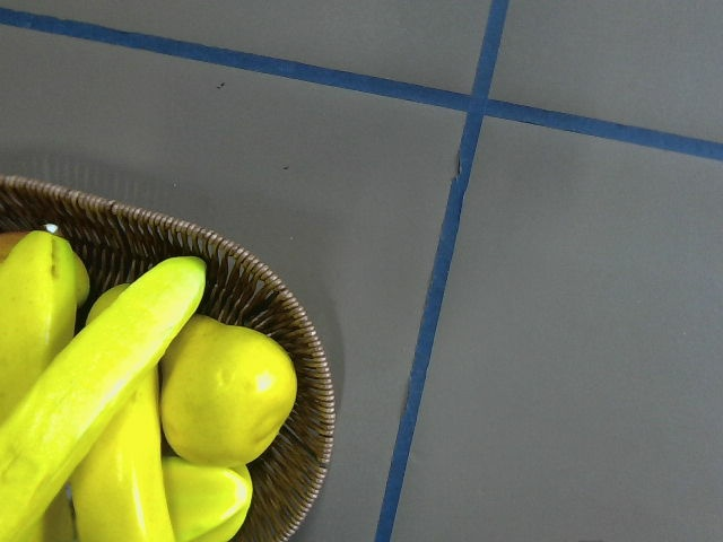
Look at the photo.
[request] Hey, which is nearer the camera, pixel (545, 434) or pixel (44, 359)?
[reply] pixel (44, 359)
[request] Taking 20 inches as the threshold, is pixel (11, 207) beyond it from the camera?
[reply] no
[request] Which sits closer to the camera, pixel (168, 350) or pixel (478, 473), in this frame?
[reply] pixel (168, 350)
[request] need distance pixel (478, 473) to pixel (427, 495)
[reply] about 1.4 inches
